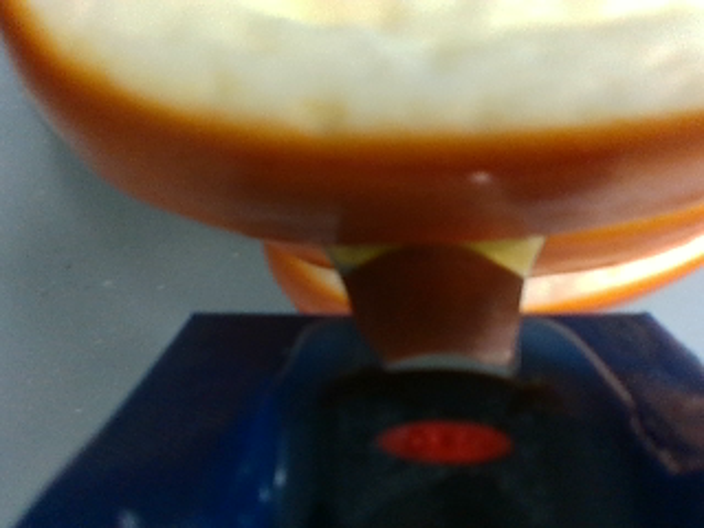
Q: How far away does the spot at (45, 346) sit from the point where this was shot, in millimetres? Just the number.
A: 137
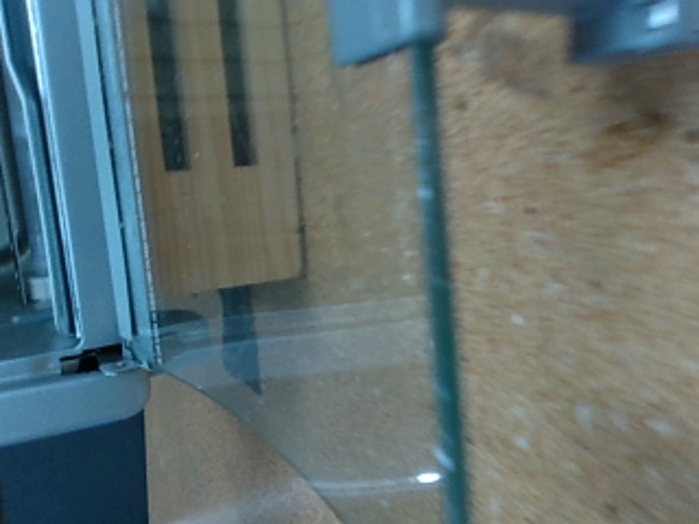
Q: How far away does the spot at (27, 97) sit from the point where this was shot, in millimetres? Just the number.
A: 217
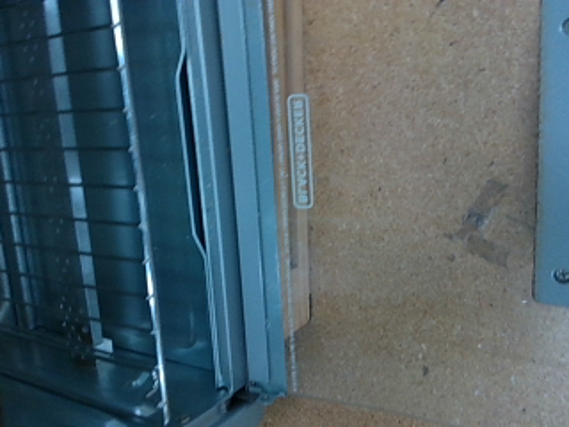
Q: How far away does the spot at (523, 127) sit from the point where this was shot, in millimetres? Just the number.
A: 286
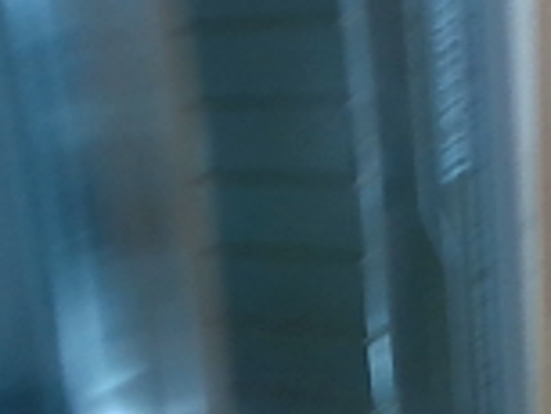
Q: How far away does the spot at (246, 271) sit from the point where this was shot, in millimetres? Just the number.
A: 263
